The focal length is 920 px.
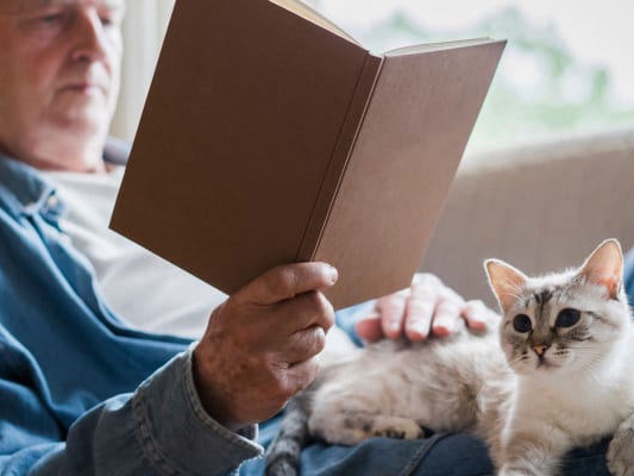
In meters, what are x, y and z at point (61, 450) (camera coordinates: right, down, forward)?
(-0.31, 0.26, 1.11)

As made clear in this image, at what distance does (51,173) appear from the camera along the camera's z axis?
1705 millimetres

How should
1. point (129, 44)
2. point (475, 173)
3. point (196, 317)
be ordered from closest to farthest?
point (196, 317)
point (475, 173)
point (129, 44)

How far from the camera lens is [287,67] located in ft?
2.97

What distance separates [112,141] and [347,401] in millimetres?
911

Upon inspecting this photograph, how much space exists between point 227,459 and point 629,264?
96cm

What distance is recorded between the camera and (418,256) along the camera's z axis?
3.94 feet

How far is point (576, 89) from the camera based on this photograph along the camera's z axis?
2.48 m

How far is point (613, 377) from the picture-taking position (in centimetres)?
111

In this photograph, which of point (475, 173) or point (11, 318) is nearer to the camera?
point (11, 318)

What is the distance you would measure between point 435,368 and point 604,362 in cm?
29

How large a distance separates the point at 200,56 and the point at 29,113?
2.55ft

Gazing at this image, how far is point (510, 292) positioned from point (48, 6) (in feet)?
3.08

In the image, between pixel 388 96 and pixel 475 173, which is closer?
pixel 388 96

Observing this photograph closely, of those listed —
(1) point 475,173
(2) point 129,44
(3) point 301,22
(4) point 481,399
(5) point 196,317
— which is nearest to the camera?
(3) point 301,22

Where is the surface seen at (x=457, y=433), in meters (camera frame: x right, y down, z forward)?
(0.18, 0.25, 1.17)

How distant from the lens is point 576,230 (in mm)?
1870

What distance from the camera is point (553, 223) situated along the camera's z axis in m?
1.90

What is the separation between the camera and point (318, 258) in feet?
3.13

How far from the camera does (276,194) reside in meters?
0.93

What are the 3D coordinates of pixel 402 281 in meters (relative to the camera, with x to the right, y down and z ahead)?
(0.11, 0.06, 1.18)

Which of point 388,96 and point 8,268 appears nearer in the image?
point 388,96

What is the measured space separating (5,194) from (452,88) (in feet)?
2.57
